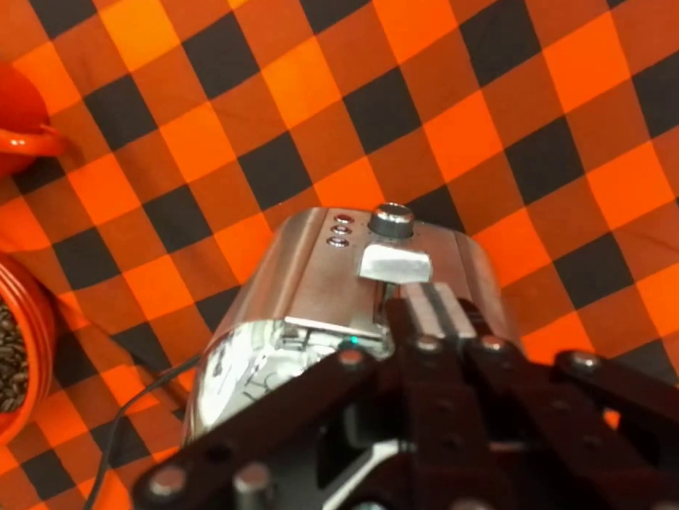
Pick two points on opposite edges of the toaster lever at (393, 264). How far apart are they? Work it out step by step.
Actual span ≈ 3.1 cm
Edges: (361, 258), (432, 273)
Span in pixels = sqrt((432 - 361)^2 + (273 - 258)^2) = 73 px
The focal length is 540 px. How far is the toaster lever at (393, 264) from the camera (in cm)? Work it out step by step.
Distance = focal length * actual span / span in pixels = 540 * 3.1 / 73 = 22.9 cm
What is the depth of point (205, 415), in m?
0.215
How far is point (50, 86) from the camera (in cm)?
37.1
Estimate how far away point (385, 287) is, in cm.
24.0
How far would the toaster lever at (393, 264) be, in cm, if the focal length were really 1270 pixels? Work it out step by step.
Distance = focal length * actual span / span in pixels = 1270 * 3.1 / 73 = 53.9 cm
